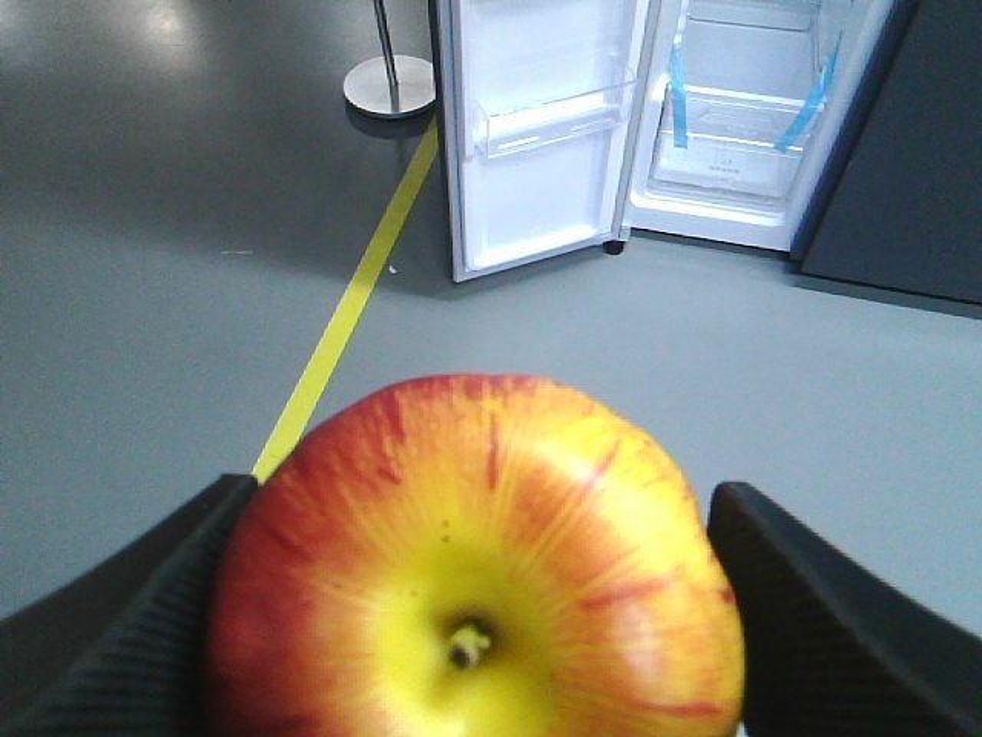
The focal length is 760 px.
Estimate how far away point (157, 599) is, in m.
0.08
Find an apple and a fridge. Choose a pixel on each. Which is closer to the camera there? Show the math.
Apple: pixel (476, 559), depth ≈ 9.3 cm
Fridge: pixel (697, 118), depth ≈ 151.6 cm
Compare the depths: 9.3 < 151.6
Answer: apple
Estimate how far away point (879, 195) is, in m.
1.41
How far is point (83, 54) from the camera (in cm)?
226.7
